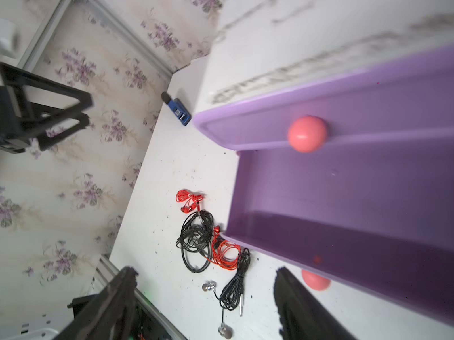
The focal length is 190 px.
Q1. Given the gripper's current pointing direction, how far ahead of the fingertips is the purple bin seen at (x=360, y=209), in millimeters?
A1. 90 mm

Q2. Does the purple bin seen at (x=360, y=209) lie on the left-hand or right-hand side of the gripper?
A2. right

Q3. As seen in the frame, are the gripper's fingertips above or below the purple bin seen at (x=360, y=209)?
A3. below

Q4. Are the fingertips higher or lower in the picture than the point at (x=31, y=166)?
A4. lower

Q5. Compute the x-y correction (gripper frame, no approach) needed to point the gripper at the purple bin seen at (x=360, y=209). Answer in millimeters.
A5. right 156 mm, down 29 mm

